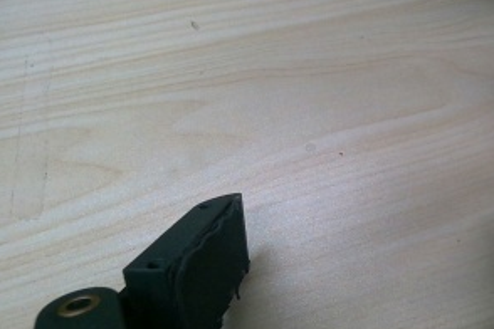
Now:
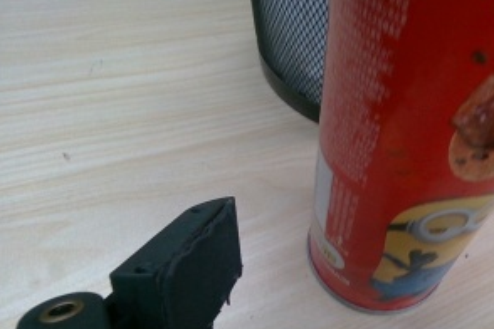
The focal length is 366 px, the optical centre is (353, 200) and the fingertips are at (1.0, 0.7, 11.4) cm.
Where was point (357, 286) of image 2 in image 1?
out of view
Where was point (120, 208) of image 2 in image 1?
[264, 88]
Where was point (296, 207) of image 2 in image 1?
out of view
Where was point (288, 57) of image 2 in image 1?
out of view
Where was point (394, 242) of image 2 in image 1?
out of view
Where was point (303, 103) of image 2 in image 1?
out of view
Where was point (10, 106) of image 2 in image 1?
out of view
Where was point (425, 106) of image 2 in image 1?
out of view
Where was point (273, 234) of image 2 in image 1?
[471, 130]
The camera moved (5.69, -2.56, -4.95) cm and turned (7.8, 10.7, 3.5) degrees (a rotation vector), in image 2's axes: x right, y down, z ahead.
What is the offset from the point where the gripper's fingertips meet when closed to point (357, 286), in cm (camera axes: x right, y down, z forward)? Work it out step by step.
In image 1: out of view, so can't triangulate
Depth by eye ≈ 15.0 cm
Right of the camera = (x − centre x) × depth / focal length = (357 − 353) × 15.0 / 366 = 0.2 cm
Down from the camera = (y − centre y) × depth / focal length = (286 − 200) × 15.0 / 366 = 3.5 cm
Offset = (right, down, depth) − fingertips = (0.2, 3.5, 15.0) − (1.0, 0.7, 11.4) = (-0.8, 2.8, 3.6) cm
Between the fingers? no
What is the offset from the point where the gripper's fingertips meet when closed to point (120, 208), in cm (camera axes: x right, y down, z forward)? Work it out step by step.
In image 1: (264, 88)
Lens distortion: small
Without the rotation = (264, 88) rotated by (-7.8, -10.7, -3.5) degrees = (186, 143)
Disparity in x = 186 − 120 = 66 px
Pixels from centre = 186 − 353 = -167 px
Depth = (focal length × move right − pixels from centre × move ahead) / disparity = (366 × 5.69 − (-167) × (-4.95)) / 66 = (2082.54 − 826.65) / 66 = 1255.89 / 66 = 19.0 cm
Right of the camera ≈ -12.3 cm
Down from the camera ≈ 0.5 cm
Offset = (right, down, depth) − fingertips = (-12.3, 0.5, 19.0) − (1.0, 0.7, 11.4) = (-13.3, -0.2, 7.6) cm
Between the fingers? no
